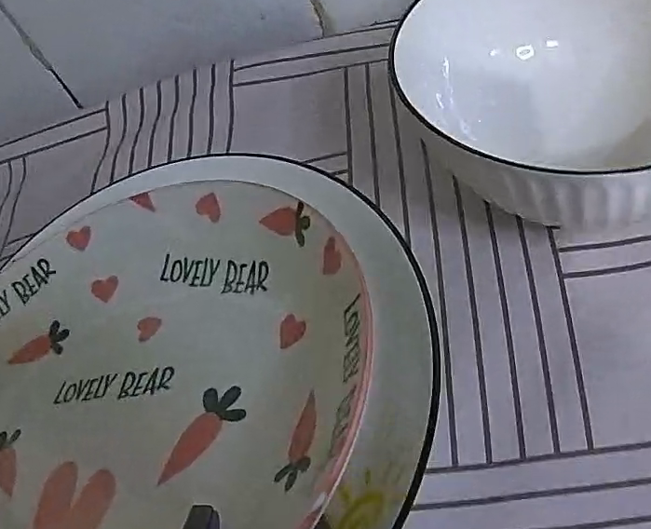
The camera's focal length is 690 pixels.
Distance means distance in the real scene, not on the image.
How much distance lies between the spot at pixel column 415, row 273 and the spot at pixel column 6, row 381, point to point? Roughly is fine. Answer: Approximately 15 cm
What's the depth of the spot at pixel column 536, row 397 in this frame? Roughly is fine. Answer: Approximately 20 cm
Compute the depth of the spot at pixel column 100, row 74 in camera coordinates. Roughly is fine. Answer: Approximately 37 cm
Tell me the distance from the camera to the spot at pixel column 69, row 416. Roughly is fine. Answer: Approximately 21 cm
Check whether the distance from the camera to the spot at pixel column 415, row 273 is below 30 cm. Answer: Yep
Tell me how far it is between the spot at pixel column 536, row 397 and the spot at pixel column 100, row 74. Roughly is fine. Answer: Approximately 30 cm
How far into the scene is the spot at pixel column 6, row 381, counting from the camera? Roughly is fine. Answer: Approximately 23 cm
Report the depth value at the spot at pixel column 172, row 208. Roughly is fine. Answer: Approximately 23 cm
